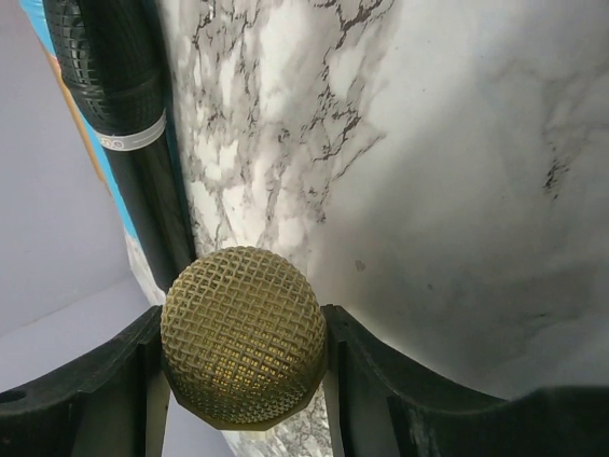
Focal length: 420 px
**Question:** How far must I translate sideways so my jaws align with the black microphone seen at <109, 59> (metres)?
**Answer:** The lateral move that lines the hand up with the black microphone seen at <109, 59> is 0.059 metres left.

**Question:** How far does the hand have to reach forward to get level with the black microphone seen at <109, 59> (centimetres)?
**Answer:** The approach depth from the fingertips to the black microphone seen at <109, 59> is about 9.6 centimetres.

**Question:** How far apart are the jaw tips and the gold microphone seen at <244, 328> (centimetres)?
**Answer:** The separation between the fingertips and the gold microphone seen at <244, 328> measures 3.2 centimetres.

